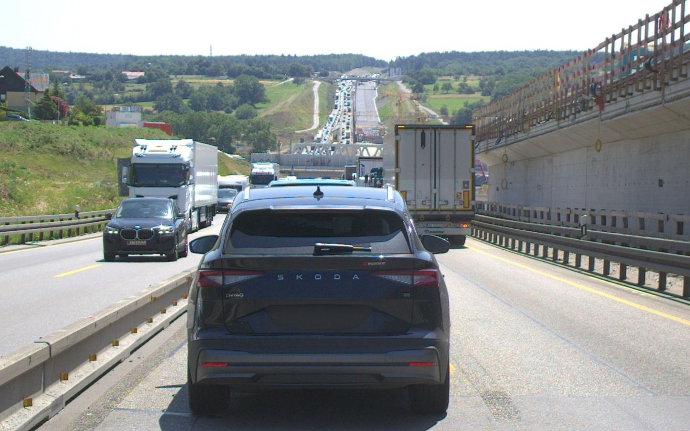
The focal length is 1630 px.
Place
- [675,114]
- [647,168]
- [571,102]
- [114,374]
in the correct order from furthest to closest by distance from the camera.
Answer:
[571,102] → [647,168] → [675,114] → [114,374]

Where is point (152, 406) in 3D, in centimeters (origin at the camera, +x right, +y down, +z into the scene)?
(-140, 138, 1183)

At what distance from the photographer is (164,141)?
70325mm

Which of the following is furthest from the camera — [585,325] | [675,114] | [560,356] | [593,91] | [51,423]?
[593,91]

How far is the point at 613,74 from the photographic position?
50969 mm

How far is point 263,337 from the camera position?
10.3 metres

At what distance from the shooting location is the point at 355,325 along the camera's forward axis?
10388 millimetres

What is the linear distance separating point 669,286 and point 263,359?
20.0 metres

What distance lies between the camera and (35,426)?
10175 mm

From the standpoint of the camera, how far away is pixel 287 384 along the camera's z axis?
10.4 m

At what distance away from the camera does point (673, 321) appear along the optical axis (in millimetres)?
20496

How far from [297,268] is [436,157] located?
42372 millimetres

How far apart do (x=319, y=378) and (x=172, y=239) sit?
30.8 m

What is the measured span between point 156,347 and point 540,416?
20.4 ft

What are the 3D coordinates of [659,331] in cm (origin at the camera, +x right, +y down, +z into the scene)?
(365, 134, 1893)

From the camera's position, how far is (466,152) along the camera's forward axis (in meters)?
52.5

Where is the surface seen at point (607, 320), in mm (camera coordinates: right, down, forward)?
(3312, 1320, 20564)

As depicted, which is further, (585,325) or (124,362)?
(585,325)

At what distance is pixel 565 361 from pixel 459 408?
4.59 m

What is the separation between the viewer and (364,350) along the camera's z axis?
1037 cm

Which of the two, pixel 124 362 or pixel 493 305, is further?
pixel 493 305

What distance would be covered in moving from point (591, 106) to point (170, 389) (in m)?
44.3

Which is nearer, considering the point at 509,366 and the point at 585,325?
the point at 509,366
